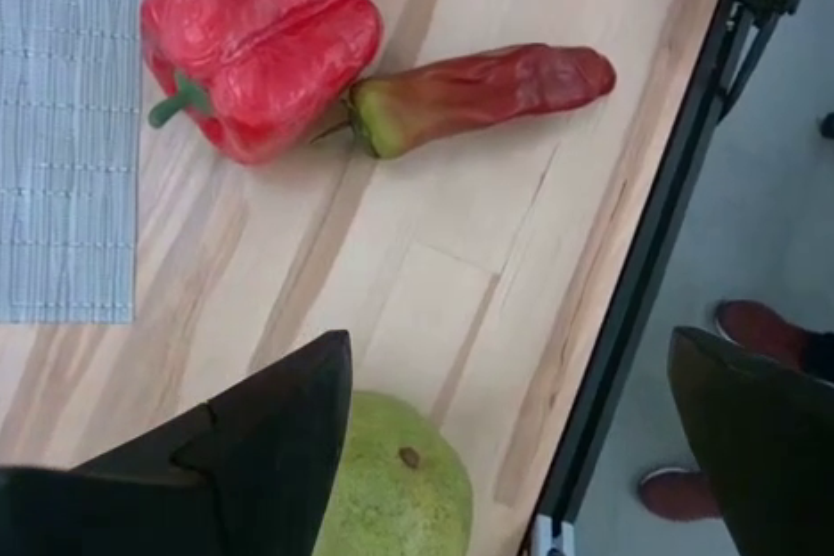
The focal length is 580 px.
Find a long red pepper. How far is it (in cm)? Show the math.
Position in the image: (480, 89)
Opposite edges: (471, 55), (488, 126)
Apparent size = sqrt((488 - 471)^2 + (126 - 55)^2) = 73 px
Physical size: about 3.1 cm
Depth = focal length * physical size / apparent size = 580 * 3.1 / 73 = 24.6 cm
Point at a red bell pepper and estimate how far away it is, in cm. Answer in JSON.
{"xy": [255, 45], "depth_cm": 19.6}
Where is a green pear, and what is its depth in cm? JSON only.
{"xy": [396, 490], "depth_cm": 19.3}
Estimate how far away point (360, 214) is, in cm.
25.6
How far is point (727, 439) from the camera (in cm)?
8.6
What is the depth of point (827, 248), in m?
1.29
